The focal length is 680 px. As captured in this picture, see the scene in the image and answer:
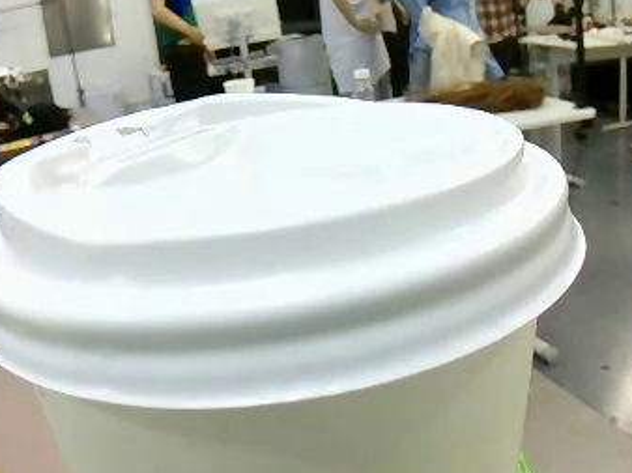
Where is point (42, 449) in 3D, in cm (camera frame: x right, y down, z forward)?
(-30.5, 23.7, 69.4)

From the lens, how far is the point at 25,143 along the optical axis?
208.7 cm

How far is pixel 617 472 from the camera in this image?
177.3 centimetres

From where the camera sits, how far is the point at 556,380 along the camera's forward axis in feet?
7.400

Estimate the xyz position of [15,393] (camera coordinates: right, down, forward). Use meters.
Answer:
(-0.383, 0.200, 0.799)

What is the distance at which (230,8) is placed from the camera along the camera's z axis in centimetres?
501.1

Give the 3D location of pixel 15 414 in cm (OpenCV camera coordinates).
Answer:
(-36.7, 21.6, 76.1)

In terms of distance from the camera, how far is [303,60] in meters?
4.851

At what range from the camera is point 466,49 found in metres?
2.696

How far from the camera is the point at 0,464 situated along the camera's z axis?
669 millimetres

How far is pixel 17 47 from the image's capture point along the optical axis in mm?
5677

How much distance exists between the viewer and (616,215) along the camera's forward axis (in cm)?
355.4
